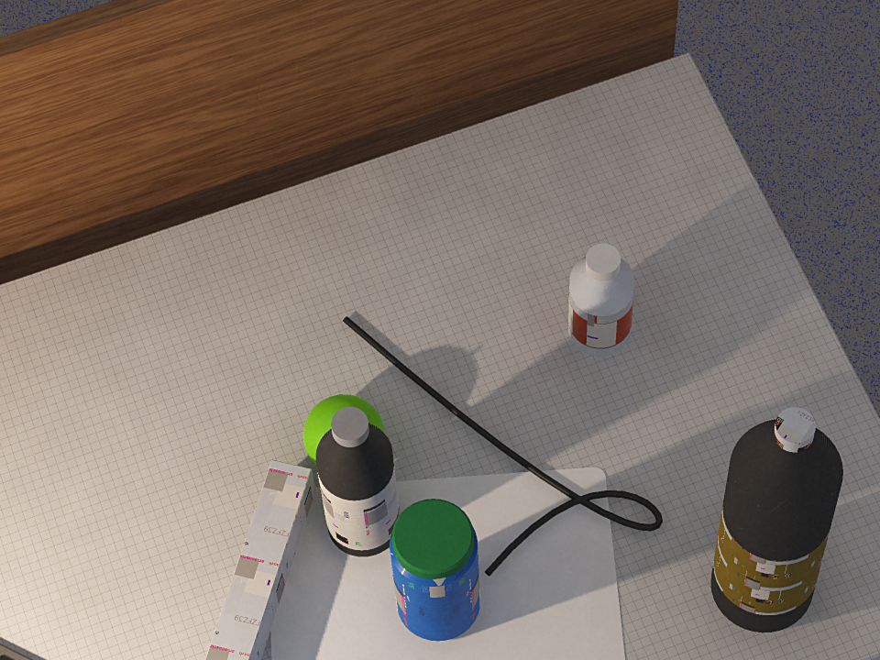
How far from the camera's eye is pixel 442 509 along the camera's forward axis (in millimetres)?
2044

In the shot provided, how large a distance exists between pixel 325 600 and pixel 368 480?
0.158 meters

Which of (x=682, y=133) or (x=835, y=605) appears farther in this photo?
(x=682, y=133)

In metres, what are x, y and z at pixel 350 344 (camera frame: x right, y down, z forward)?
(-0.081, 0.013, 2.287)

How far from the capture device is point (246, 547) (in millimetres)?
2144

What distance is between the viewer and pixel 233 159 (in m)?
2.392

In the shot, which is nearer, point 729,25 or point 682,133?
point 682,133

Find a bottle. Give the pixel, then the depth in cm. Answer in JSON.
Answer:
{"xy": [357, 484], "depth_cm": 206.2}

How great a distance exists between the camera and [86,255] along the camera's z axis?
243.9 cm

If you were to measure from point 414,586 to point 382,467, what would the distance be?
0.330 feet

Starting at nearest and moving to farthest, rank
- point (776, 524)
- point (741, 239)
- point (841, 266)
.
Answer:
point (776, 524), point (741, 239), point (841, 266)

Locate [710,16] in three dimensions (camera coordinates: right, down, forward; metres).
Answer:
(0.379, -0.438, 3.534)

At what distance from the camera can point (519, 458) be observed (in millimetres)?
2220

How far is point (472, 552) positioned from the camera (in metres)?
2.044

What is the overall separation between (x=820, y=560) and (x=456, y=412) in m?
0.366

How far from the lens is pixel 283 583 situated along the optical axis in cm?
216.8

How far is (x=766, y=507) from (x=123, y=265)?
702mm

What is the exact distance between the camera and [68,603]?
2.176 metres
